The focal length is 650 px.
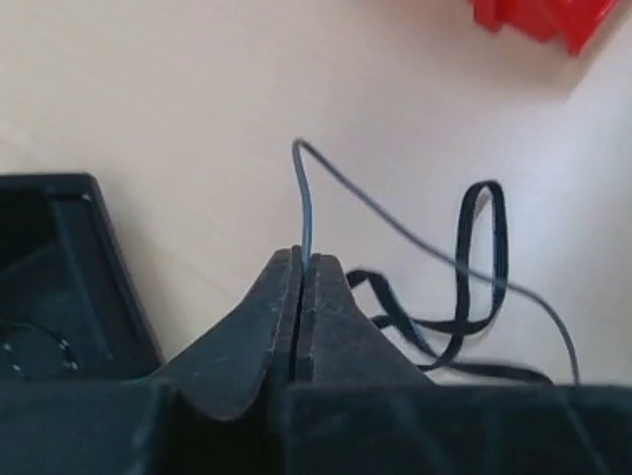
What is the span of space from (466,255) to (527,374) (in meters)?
0.062

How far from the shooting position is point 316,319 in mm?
101

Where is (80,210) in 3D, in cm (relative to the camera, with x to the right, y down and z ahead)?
(-12.3, -1.4, 34.5)

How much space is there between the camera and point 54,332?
360mm

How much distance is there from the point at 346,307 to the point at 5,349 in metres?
0.312

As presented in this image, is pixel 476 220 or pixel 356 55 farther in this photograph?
pixel 356 55

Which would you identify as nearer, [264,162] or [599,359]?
[599,359]

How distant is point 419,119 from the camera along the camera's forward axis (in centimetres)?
35.2

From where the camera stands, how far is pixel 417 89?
35.8 cm

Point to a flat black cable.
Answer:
(476, 267)

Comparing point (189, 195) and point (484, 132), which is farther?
point (189, 195)

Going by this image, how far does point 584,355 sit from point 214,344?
0.253 meters

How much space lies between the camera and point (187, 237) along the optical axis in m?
0.366

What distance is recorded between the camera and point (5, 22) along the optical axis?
446mm

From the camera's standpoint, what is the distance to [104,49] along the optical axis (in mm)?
419

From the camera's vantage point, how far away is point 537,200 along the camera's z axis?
1.065ft

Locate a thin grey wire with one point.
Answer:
(305, 192)

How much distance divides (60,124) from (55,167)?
29 mm

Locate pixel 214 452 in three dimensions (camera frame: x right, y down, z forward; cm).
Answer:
(-0.7, 1.5, 4.7)
